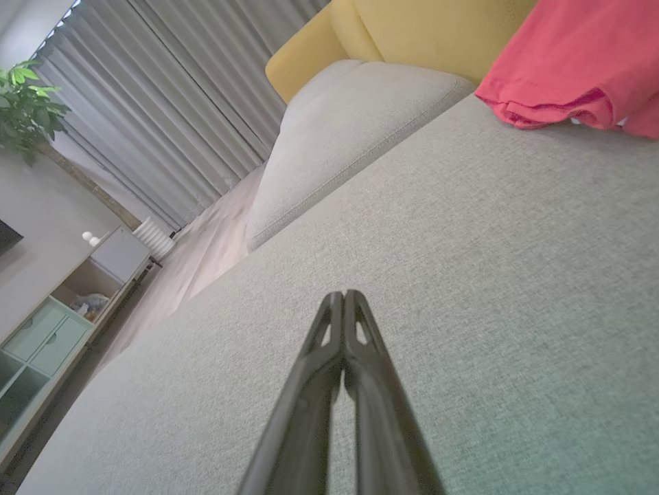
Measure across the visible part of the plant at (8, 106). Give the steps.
Real size ≈ 67.1 cm
Edge pixels: (1, 147), (17, 64)
Apparent size = √((17 - 1)² + (147 - 64)²) = 85 px
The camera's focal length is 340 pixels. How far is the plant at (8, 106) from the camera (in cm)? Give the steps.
Depth = focal length · real size / apparent size = 340 · 67.1 / 85 = 268.4 cm
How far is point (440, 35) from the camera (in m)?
0.698
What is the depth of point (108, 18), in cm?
287.7
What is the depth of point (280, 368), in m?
0.237
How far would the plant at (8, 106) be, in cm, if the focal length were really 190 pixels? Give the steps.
Depth = focal length · real size / apparent size = 190 · 67.1 / 85 = 150.0 cm
